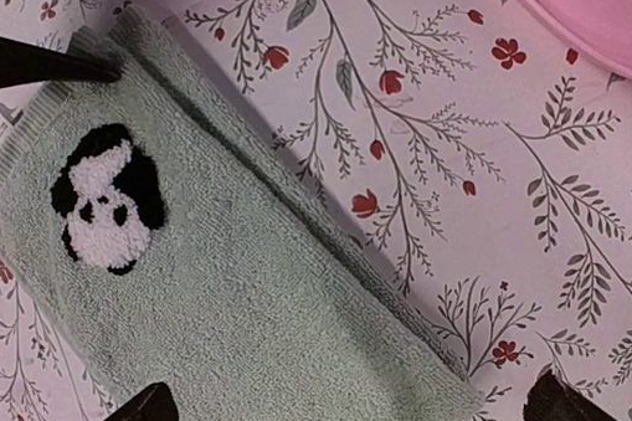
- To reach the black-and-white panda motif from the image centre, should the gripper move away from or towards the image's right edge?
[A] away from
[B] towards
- A
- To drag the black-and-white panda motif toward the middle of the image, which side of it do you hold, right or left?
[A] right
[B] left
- A
